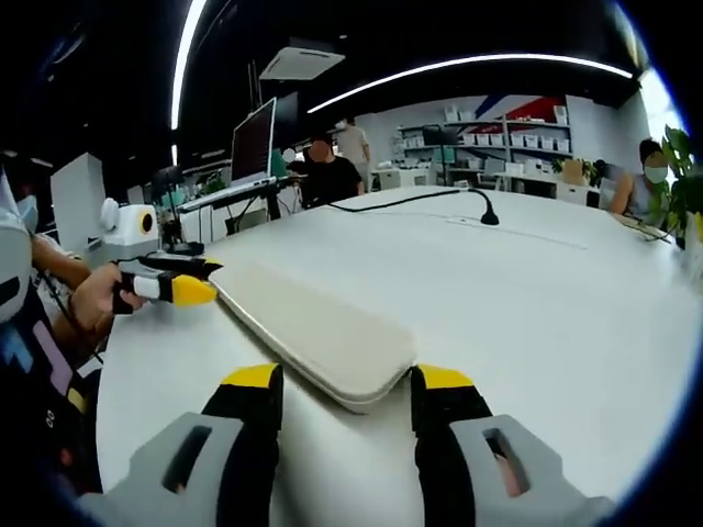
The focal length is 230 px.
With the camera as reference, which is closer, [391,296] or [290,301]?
[290,301]

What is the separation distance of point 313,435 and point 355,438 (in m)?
0.021

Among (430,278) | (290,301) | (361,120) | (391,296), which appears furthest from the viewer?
(361,120)

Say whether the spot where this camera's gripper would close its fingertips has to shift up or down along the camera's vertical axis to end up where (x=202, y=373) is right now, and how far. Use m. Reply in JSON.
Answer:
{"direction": "down", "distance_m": 0.027}

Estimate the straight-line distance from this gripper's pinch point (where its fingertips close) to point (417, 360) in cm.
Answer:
3.4

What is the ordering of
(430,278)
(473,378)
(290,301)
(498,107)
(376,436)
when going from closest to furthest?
(376,436) → (473,378) → (290,301) → (430,278) → (498,107)

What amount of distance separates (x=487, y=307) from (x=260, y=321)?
177mm

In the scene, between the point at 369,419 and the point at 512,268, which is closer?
the point at 369,419

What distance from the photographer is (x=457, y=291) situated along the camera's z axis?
196mm

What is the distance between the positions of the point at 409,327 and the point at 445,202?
1.723 ft

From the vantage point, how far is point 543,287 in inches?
6.77

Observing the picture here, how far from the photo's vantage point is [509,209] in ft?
1.561

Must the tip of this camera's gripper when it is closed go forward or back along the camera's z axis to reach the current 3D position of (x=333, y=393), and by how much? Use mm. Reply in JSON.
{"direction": "back", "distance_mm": 31}

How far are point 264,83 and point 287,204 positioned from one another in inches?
111.87

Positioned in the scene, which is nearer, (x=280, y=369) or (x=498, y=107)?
(x=280, y=369)

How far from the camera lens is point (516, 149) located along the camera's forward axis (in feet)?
10.663

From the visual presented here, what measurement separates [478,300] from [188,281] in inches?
10.74

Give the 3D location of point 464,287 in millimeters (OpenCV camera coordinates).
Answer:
(111, 23, 201)

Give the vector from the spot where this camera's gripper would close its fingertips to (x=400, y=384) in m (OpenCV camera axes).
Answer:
(0.019, 0.014, -0.010)

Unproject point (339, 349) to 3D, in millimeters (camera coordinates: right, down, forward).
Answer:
(-4, 45, 114)

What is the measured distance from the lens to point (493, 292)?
18.4 centimetres

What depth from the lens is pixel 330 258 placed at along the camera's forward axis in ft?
1.016

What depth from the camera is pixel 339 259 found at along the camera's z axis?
0.302 meters

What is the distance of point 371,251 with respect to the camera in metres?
0.314

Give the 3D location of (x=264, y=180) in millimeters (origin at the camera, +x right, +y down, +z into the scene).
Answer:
(-218, -214, 544)

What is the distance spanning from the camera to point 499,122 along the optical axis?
330.2cm

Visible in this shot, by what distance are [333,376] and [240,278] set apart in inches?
6.31
